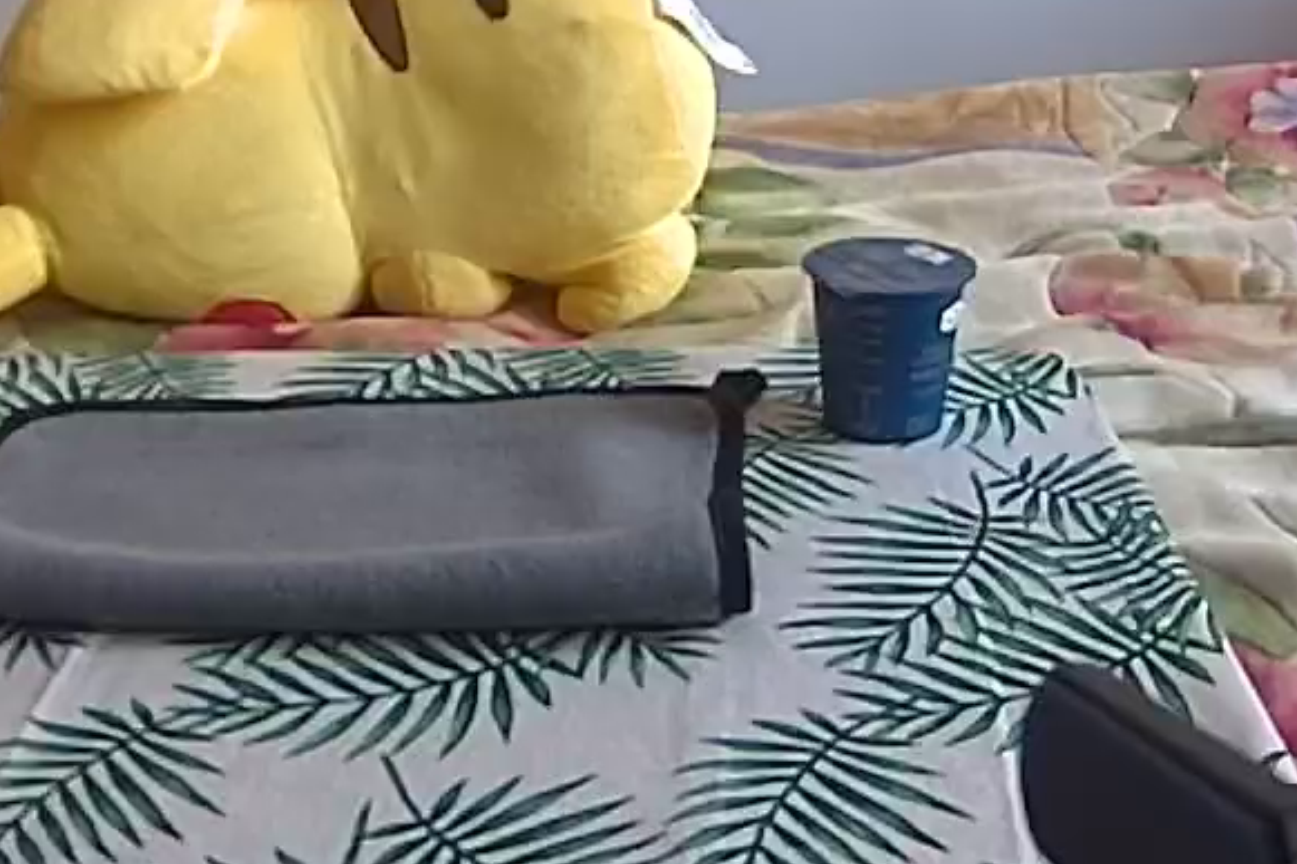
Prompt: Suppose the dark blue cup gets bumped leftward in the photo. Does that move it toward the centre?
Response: Yes.

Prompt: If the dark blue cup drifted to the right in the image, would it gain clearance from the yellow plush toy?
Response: Yes.

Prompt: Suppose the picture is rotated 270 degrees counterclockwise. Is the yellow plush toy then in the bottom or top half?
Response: Top.

